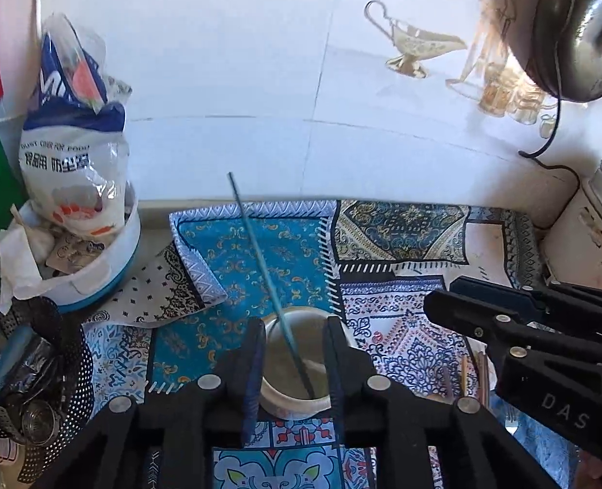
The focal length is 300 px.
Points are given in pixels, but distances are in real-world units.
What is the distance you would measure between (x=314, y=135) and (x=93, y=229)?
276mm

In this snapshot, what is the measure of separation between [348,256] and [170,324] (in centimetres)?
25.9

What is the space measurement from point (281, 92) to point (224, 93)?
2.49 inches

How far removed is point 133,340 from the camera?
0.295 meters

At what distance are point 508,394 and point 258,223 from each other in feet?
1.249

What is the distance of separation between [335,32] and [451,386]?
42.7 centimetres

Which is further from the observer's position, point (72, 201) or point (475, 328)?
point (72, 201)

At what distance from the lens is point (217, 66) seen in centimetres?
26.9

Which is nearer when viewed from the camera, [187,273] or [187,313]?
[187,313]

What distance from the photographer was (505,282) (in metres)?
0.441

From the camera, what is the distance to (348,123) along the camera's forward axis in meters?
0.338

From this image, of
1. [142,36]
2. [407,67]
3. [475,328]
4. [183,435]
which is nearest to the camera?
[183,435]

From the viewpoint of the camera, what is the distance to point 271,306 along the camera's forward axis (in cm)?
35.5

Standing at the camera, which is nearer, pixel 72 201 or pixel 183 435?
pixel 183 435

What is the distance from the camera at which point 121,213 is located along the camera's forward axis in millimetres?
273

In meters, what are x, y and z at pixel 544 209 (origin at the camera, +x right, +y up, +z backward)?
(0.513, 0.076, -0.470)

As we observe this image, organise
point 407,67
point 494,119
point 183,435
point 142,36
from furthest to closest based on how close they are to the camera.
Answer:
point 494,119 → point 407,67 → point 142,36 → point 183,435

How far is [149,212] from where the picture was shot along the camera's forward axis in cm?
38.8

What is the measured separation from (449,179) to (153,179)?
432 millimetres

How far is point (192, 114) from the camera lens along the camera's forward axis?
307mm

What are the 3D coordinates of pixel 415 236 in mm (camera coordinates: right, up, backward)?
(188, 15, -464)

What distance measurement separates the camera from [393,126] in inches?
13.56

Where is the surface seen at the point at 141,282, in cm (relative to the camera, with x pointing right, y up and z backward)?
(-20.0, -4.8, -33.4)
